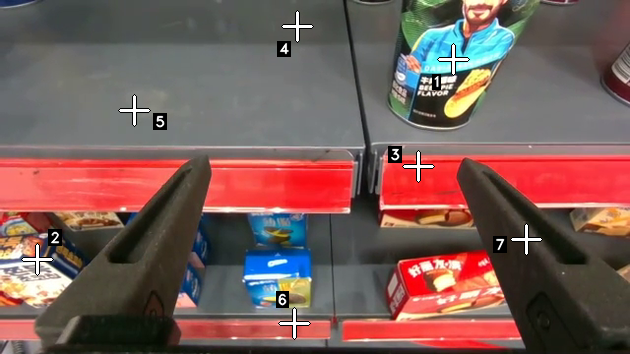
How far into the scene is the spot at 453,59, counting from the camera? It's roughly 19.6cm from the lens.
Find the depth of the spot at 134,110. 25.1cm or so.
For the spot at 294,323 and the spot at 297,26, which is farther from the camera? Farther: the spot at 294,323
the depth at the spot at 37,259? Approximately 44.8cm.
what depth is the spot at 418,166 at 22.9cm or so.
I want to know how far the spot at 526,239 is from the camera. That's 8.5cm.
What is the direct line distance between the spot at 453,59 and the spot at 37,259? It's about 56.8cm.
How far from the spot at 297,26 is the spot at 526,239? Straight line: 30.6cm.
